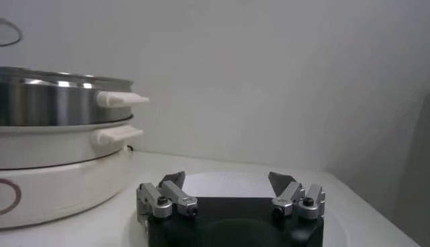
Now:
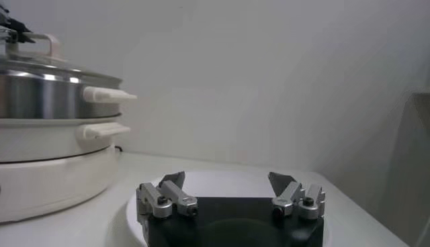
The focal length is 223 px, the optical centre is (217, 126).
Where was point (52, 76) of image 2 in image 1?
[66, 82]
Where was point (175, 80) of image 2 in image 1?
[185, 80]
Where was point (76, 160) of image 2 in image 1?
[91, 165]
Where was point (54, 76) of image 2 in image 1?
[68, 83]
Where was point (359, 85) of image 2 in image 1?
[373, 83]
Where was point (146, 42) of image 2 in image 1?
[156, 41]
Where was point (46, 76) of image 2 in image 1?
[60, 83]
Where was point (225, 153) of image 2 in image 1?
[235, 152]
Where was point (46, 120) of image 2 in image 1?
[61, 127]
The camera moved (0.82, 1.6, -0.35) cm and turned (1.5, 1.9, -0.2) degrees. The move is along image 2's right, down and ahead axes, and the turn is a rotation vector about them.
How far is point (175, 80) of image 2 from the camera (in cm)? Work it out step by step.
Match in image 1: (185, 80)
Lens distortion: small
With the camera's turn undone = (185, 80) rotated by (-1.5, -1.9, 0.2) degrees = (178, 86)
Parallax in y = 86 - 80 = 6 px, too small to triangulate
Depth ~ 69.5 cm
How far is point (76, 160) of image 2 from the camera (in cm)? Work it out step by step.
Match in image 1: (91, 165)
Lens distortion: small
With the camera's turn undone = (91, 165) rotated by (-1.5, -1.9, 0.2) degrees = (80, 171)
Parallax in y = 171 - 160 = 11 px
Pixels from centre = 171 - 126 = 45 px
Depth = (focal length * move down - pixels from centre * move ahead) / parallax = (223 * 1.6 - 45 * (-0.35)) / 11 = (356.8 - (-15.75)) / 11 = 372.55 / 11 = 33.9 cm
